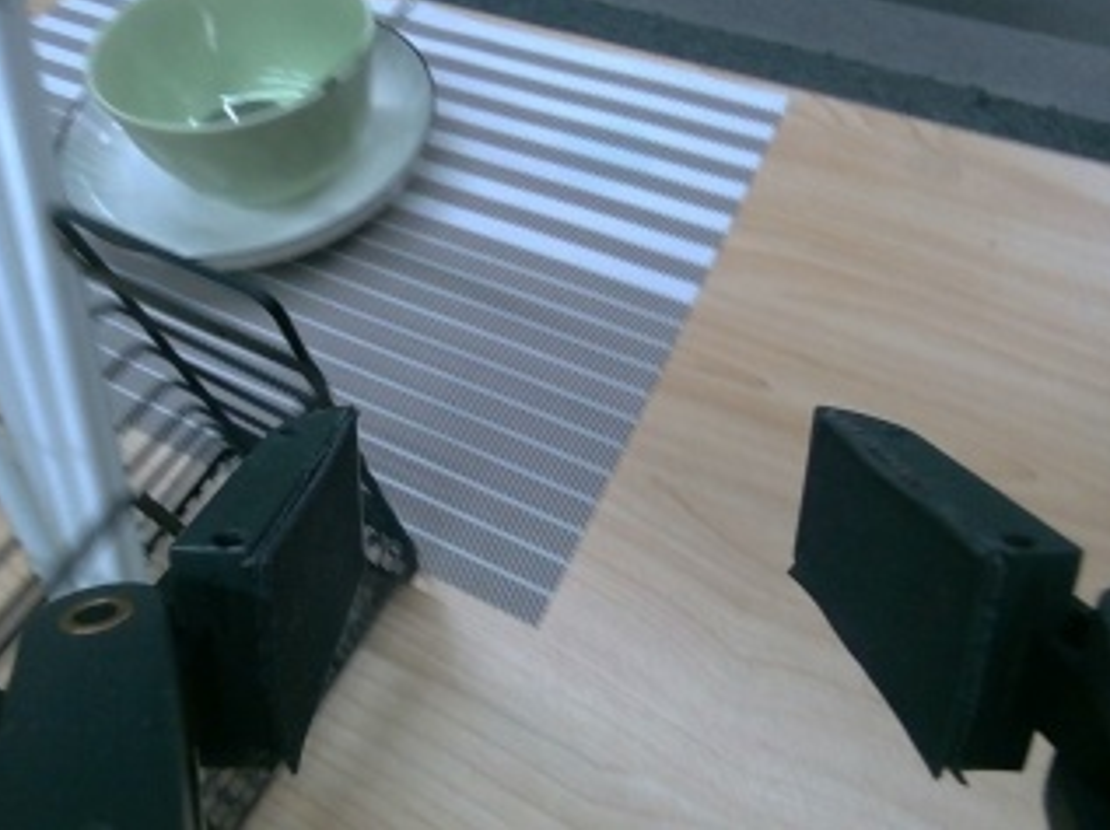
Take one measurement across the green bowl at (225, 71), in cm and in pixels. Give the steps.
Real size: about 11.2 cm
Edge pixels: (92, 96), (365, 96)
Size in pixels = 365 - 92 = 273 px
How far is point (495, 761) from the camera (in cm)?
23.7
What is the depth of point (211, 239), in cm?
35.0
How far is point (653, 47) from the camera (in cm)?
135.8
